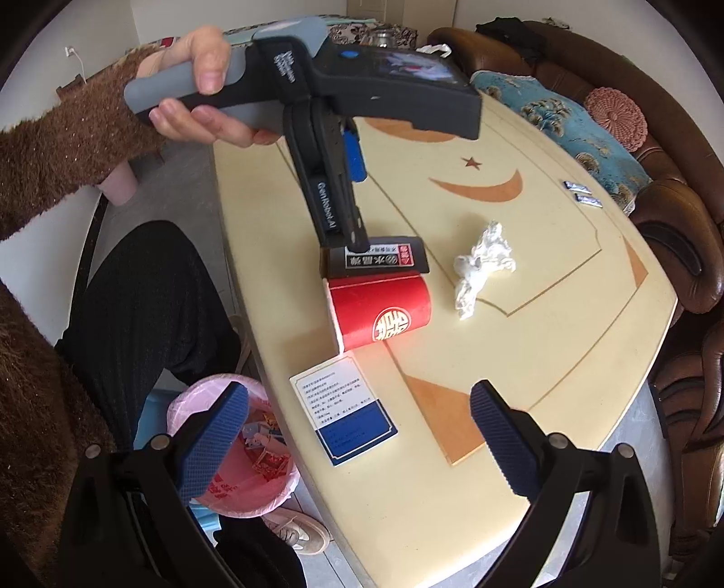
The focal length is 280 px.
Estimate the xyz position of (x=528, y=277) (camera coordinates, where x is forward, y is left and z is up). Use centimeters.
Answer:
(30.6, -21.7, 3.6)

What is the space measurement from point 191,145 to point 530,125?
174.1 cm

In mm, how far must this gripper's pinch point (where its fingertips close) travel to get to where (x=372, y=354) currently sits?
135

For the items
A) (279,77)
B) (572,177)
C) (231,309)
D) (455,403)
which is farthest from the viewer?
(231,309)

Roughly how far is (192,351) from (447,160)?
55.7cm

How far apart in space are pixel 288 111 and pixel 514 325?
0.960 feet

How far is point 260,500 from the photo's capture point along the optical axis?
0.373 meters

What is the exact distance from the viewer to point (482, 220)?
34.5 centimetres

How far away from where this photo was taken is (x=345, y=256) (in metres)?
0.279

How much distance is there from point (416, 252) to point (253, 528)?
57.0cm

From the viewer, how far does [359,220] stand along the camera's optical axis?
173mm

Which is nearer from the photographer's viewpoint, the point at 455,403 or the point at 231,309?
the point at 455,403

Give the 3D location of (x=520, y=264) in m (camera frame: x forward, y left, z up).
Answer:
(0.314, -0.209, 0.053)

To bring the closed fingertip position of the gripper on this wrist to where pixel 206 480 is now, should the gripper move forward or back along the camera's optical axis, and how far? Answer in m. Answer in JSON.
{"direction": "back", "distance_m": 0.060}

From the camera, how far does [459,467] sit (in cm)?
21.4

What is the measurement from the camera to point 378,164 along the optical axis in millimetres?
392

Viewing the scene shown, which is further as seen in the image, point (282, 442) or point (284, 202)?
point (282, 442)

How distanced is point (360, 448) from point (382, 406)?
4.0 cm

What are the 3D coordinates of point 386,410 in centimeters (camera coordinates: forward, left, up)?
(24.0, -2.5, -9.5)

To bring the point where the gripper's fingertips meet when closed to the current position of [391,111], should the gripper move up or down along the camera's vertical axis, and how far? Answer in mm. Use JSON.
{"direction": "up", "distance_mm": 130}

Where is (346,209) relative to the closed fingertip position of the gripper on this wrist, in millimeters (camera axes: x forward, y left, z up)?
(13, 7, 88)

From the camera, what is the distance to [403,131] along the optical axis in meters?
0.444

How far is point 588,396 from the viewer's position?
23.6cm

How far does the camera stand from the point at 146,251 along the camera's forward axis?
0.315m

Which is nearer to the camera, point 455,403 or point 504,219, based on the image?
point 455,403

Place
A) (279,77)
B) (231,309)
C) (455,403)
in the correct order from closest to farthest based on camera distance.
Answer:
(279,77) < (455,403) < (231,309)

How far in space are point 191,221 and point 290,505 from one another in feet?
3.563
